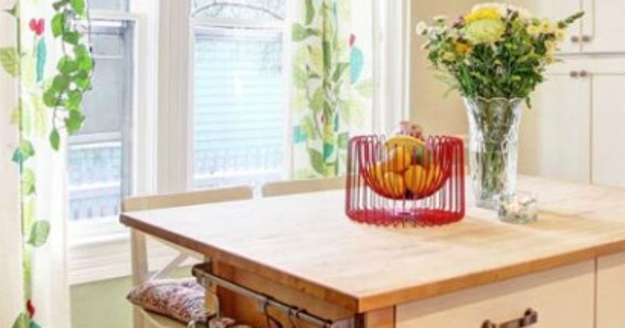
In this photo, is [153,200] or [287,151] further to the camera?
[287,151]

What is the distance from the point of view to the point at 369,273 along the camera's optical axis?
152 cm

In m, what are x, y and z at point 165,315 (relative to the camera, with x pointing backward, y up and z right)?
(-2.22, -0.38, -0.37)

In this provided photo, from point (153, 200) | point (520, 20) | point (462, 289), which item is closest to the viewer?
point (462, 289)

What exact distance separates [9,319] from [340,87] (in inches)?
63.9

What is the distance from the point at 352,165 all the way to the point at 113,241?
1.68 m

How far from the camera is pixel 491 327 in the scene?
1.63 m

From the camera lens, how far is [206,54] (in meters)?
3.63

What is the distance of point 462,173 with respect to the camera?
1.98 metres

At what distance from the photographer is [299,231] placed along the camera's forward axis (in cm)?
191

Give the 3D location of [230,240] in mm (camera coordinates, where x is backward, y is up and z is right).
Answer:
(-1809, -158, -167)

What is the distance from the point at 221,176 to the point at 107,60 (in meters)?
0.70

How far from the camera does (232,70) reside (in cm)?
371

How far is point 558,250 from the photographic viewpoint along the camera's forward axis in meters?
1.70

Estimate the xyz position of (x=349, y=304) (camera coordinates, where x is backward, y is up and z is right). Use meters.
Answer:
(-1.39, -0.23, 0.06)

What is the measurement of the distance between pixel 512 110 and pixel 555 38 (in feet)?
0.66

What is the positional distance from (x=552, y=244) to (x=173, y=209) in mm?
1007

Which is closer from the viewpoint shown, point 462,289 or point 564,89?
point 462,289

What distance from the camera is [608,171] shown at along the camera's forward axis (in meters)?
3.43

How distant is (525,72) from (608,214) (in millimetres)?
425

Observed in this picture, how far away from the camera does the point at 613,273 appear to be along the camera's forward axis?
6.13 feet

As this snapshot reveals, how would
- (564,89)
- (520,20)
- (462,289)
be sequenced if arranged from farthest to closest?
(564,89) → (520,20) → (462,289)
